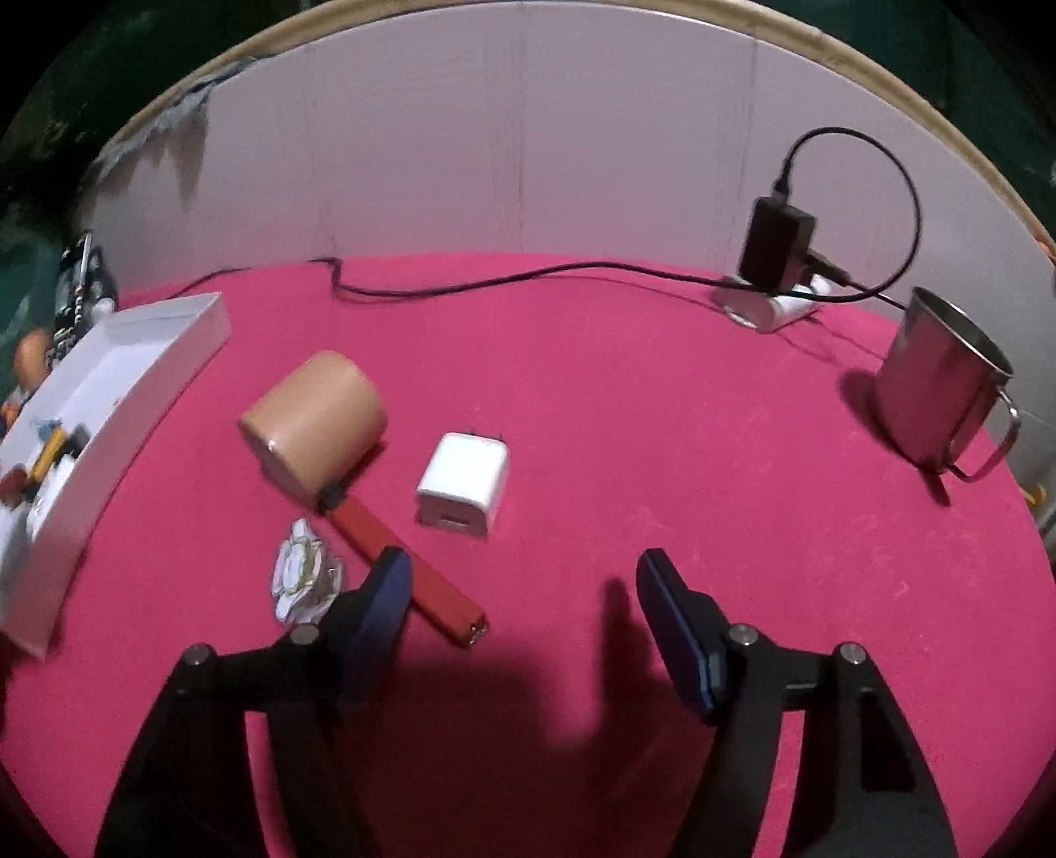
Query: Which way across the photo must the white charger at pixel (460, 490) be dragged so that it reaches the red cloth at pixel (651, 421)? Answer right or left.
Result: right
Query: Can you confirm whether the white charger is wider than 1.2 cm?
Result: Yes.
